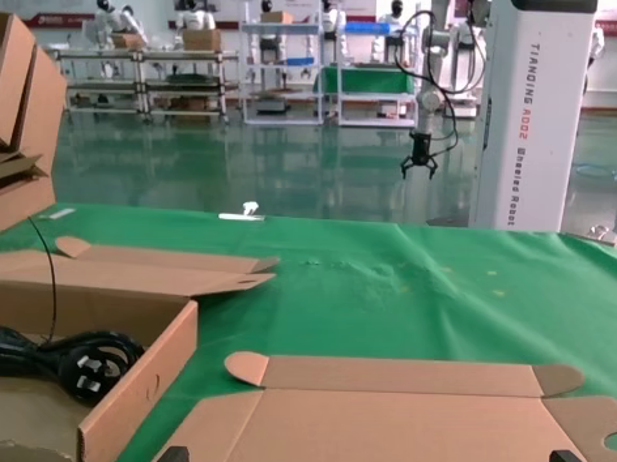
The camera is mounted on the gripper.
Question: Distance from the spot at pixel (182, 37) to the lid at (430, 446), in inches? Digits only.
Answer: 253.4

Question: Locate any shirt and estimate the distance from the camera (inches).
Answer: Shirt not found.

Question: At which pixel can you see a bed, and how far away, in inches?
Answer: No bed in view.

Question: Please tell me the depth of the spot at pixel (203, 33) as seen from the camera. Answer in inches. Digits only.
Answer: 238.3

